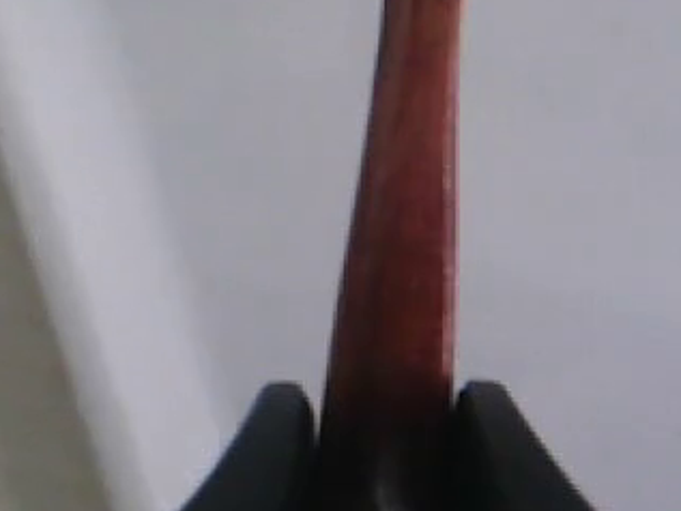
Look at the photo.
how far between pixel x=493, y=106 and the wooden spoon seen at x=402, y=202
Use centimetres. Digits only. 6.9
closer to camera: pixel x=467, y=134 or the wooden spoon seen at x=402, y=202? wooden spoon seen at x=402, y=202
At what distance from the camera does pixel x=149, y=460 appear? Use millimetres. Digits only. 165
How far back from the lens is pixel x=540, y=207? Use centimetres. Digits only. 17.1
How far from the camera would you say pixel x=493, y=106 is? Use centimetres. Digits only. 16.9
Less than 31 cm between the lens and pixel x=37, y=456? yes
